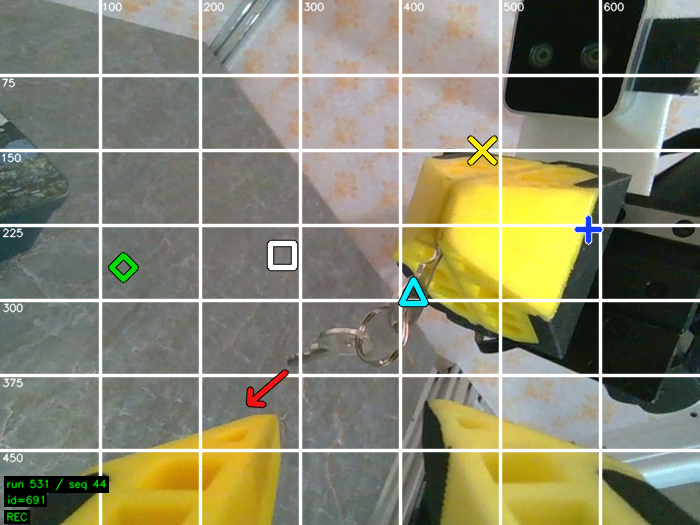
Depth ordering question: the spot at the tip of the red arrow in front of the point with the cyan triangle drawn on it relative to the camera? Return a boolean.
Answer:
False
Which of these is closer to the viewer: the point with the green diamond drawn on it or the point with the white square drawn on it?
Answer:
The point with the green diamond drawn on it
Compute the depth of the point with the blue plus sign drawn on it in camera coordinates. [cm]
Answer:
10.5 centimeters
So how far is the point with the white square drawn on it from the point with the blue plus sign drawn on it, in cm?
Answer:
50.3 centimeters
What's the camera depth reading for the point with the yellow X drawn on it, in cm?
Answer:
68.3 centimeters
